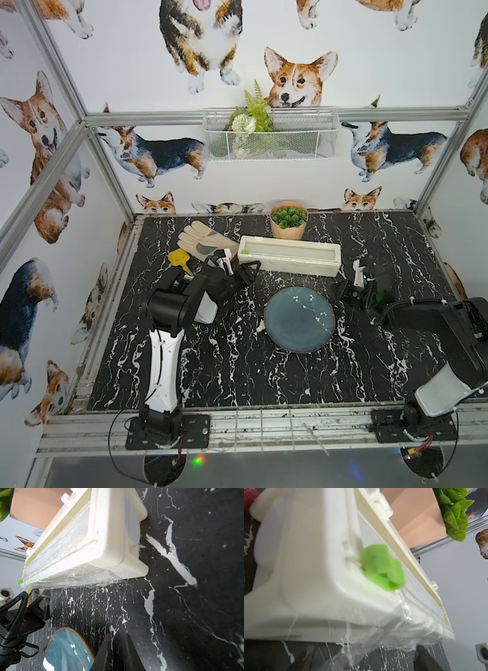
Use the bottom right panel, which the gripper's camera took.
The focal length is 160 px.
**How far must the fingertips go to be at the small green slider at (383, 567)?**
about 6.0 centimetres

